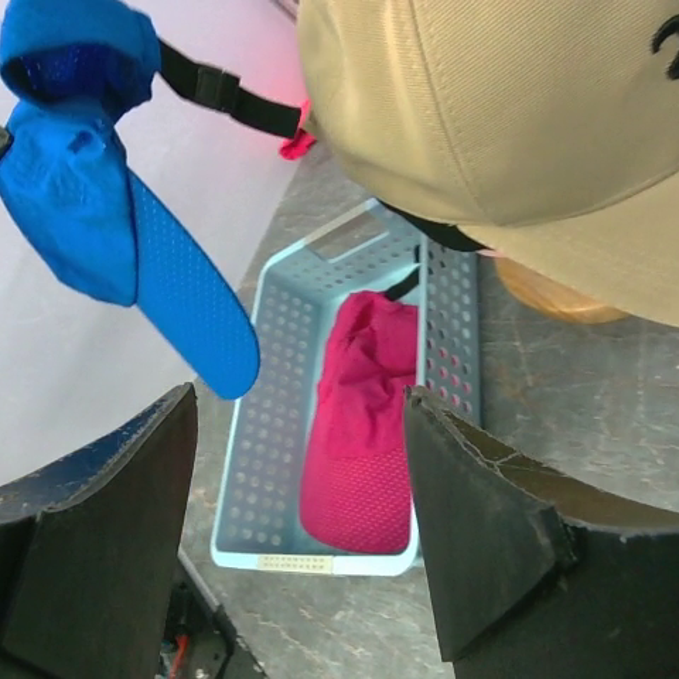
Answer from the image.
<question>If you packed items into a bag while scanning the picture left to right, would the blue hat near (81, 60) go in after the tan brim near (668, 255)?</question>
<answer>No.</answer>
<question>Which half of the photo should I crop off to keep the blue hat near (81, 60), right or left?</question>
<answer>Right.</answer>
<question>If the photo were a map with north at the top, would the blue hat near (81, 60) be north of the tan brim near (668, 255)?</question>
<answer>Yes.</answer>
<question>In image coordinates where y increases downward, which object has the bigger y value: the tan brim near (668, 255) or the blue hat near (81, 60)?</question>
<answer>The tan brim.</answer>
